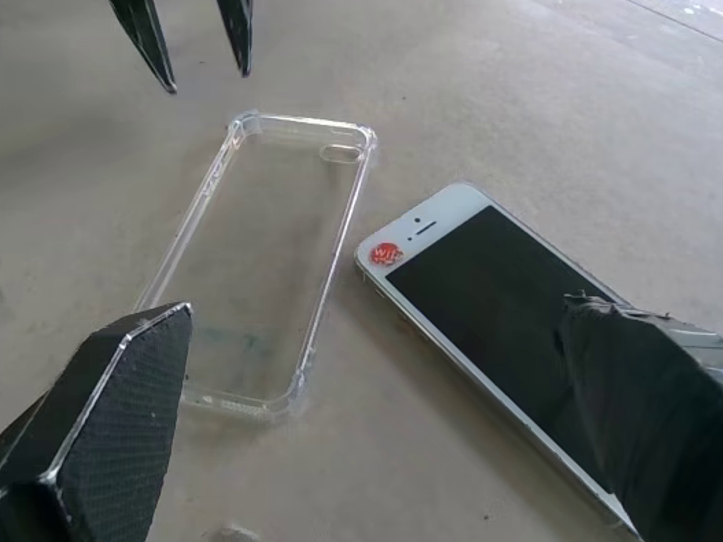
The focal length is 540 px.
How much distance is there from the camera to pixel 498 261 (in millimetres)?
185

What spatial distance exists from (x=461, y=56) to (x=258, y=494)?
21.3 centimetres

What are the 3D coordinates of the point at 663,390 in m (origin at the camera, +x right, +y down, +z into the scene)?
(0.040, 0.016, 0.073)

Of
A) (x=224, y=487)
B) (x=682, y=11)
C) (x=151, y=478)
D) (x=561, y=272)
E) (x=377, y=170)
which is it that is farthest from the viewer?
(x=682, y=11)

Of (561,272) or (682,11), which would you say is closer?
(561,272)

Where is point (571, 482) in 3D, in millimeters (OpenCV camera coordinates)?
(56, 56, 147)

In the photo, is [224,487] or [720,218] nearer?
[224,487]

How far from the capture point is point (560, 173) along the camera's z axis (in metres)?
0.218

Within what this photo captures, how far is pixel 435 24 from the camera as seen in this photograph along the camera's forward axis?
27.4cm

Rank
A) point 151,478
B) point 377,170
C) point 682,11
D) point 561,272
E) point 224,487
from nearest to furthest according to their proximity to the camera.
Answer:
point 151,478 → point 224,487 → point 561,272 → point 377,170 → point 682,11

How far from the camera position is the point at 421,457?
152 mm

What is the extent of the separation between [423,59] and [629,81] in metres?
0.091

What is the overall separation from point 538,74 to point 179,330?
0.218 meters

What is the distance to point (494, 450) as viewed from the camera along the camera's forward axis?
0.154 metres

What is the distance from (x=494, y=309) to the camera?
174 millimetres

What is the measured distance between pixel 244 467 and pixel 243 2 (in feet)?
0.594

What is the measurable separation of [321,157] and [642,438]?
0.563ft

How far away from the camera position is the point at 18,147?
0.737 ft

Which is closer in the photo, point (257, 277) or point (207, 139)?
point (257, 277)

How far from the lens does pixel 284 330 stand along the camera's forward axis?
0.577ft

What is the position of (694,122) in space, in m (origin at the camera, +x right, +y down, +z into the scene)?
(0.137, -0.061, 0.232)

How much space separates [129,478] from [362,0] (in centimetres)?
27.9

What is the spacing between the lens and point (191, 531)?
0.139 m
